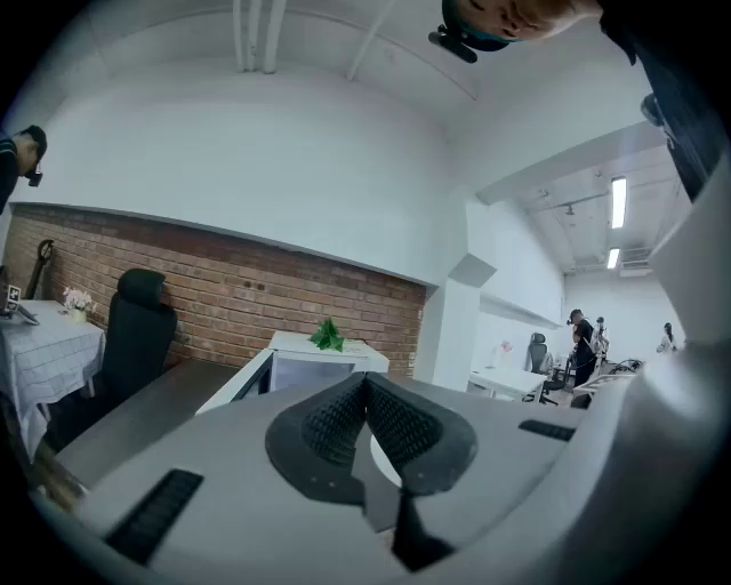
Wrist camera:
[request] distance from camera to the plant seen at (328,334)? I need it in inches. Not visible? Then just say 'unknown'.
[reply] Approximately 25 inches.
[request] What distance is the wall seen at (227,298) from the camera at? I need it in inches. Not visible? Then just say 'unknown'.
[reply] It's about 29 inches away.
